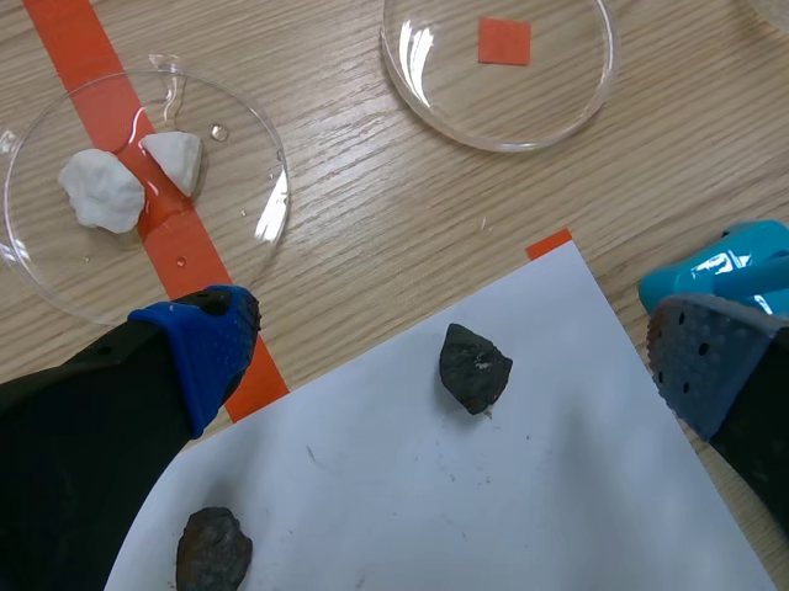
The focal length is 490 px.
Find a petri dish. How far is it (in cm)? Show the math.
Position in the image: (497, 107)
Edge pixels: (390, 75), (614, 75)
Size in pixels = 614 - 390 = 224 px
Real size: about 9.2 cm
Distance from the camera = focal length * real size / size in pixels = 490 * 9.2 / 224 = 20.1 cm
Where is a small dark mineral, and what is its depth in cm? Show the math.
Position in the image: (472, 368)
Edge pixels: (443, 345), (500, 394)
Size in pixels = sqrt((500 - 443)^2 + (394 - 345)^2) = 75 px
Real size: about 2.4 cm
Distance from the camera = focal length * real size / size in pixels = 490 * 2.4 / 75 = 15.7 cm
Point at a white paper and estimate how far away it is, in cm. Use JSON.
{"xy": [363, 483], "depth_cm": 15.7}
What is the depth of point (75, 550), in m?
0.068
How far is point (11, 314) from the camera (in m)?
0.152
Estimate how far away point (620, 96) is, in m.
0.196
